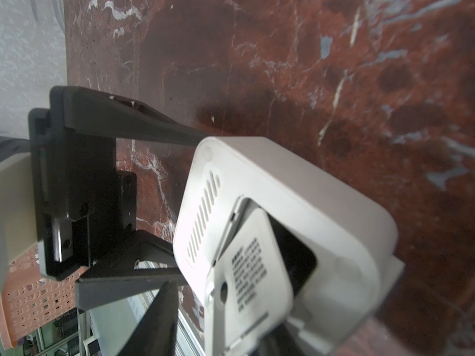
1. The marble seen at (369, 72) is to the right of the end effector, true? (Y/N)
Y.
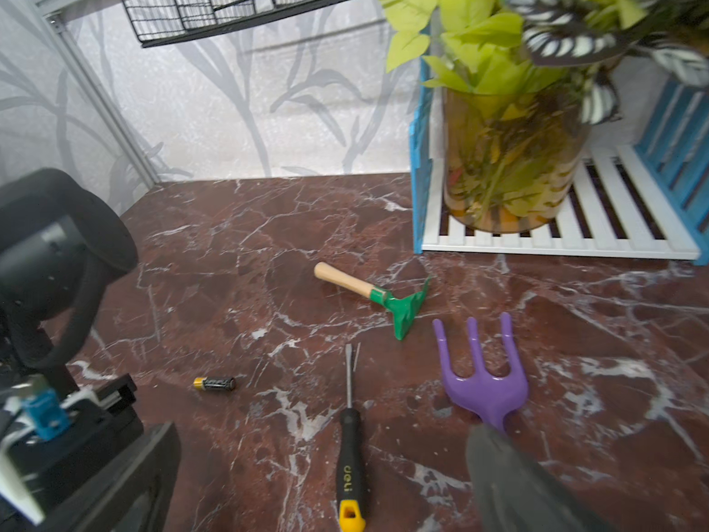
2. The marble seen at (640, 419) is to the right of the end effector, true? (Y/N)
Y.
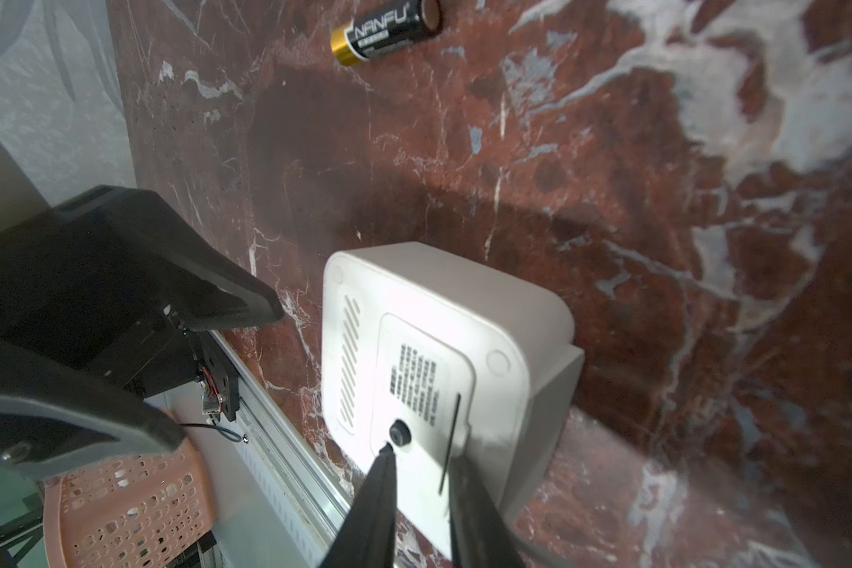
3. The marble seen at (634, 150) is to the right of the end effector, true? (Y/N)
Y.
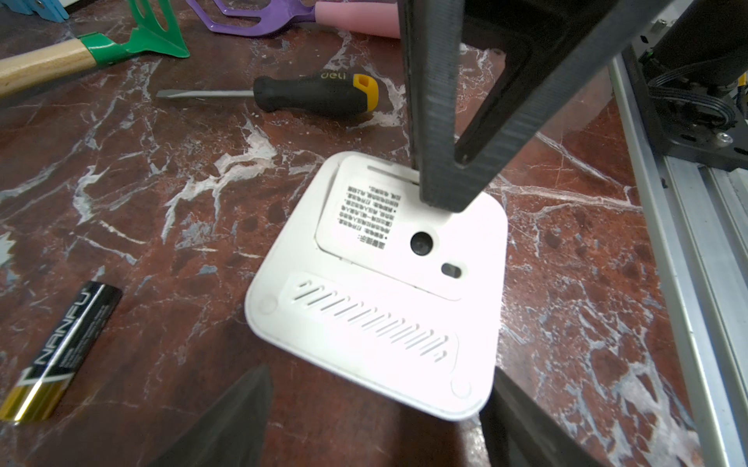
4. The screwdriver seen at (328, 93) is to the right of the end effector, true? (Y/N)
N.
